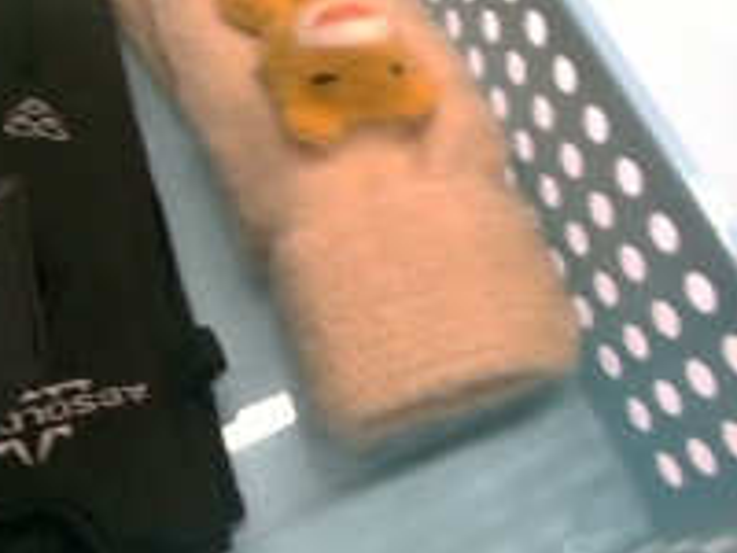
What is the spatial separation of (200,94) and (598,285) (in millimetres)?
118

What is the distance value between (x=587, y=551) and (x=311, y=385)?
87mm

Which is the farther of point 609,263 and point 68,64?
point 68,64

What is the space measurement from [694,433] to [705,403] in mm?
10

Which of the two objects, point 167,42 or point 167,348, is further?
point 167,42

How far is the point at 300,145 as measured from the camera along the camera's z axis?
0.660ft

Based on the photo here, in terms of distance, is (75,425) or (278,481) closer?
(75,425)

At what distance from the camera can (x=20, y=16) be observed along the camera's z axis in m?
0.226

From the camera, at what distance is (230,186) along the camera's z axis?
21.1 centimetres

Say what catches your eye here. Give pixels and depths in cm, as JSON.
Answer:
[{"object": "black glove", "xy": [108, 248], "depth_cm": 20.3}, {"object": "cream knitted glove", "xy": [403, 248], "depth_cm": 19.2}, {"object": "small orange plush animal", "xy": [318, 42], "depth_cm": 19.4}]

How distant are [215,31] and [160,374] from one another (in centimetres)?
9.7

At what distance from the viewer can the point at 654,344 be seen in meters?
0.192

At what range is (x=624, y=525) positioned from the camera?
215 millimetres

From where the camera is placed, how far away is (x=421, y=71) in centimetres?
20.8

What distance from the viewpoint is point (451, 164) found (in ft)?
0.673

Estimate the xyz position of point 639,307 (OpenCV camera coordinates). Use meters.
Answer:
(0.065, 0.007, 0.192)

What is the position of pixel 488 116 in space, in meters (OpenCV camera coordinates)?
(0.033, -0.044, 0.216)

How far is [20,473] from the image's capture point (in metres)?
0.173
